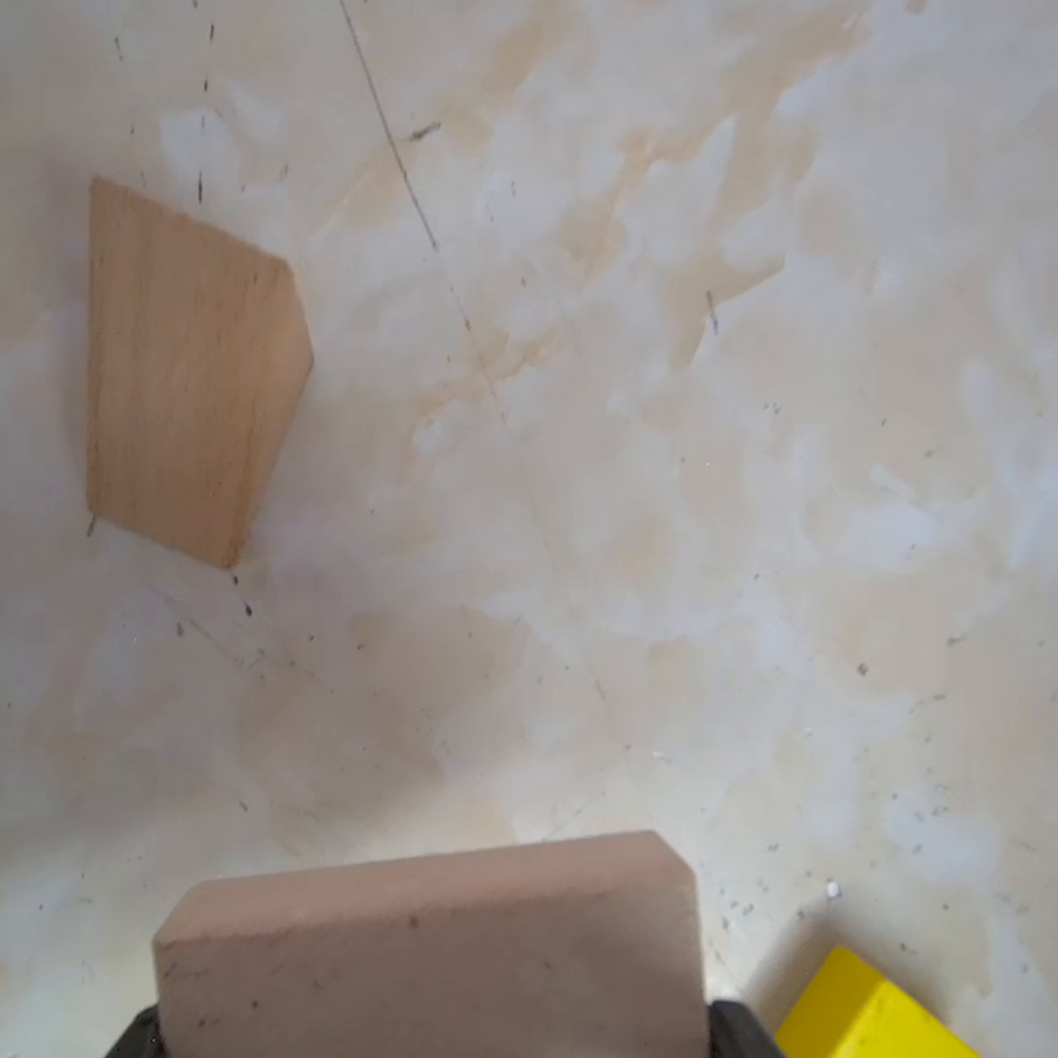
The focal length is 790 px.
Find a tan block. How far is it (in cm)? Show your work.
Position in the image: (446, 1012)
Opposite edges: (165, 1046), (703, 986)
Apparent size = √((703 - 165)² + (1046 - 986)²) = 541 px
True size ≈ 5.9 cm
Distance from the camera = focal length × true size / apparent size = 790 × 5.9 / 541 = 8.6 cm
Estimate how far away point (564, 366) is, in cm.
14.7
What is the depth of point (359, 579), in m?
0.145
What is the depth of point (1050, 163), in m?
0.153
